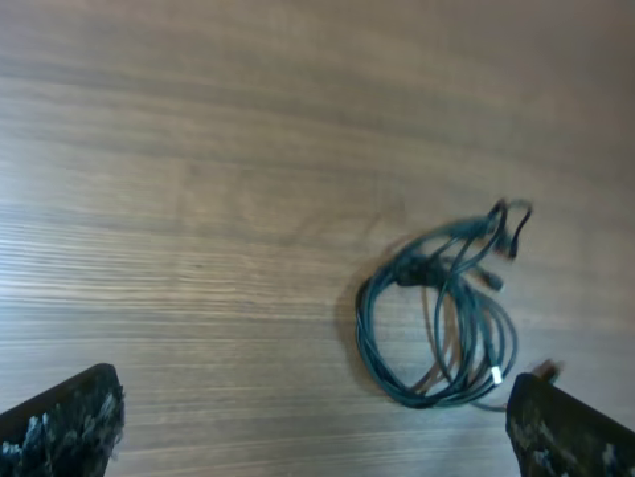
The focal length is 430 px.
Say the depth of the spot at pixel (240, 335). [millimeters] 287 mm
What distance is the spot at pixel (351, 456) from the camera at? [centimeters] 29.8 cm
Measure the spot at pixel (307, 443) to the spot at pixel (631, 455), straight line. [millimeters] 258 mm
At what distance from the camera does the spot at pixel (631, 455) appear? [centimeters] 6.0 cm
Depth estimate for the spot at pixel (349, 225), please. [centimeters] 33.0 cm
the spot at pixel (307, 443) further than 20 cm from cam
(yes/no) yes
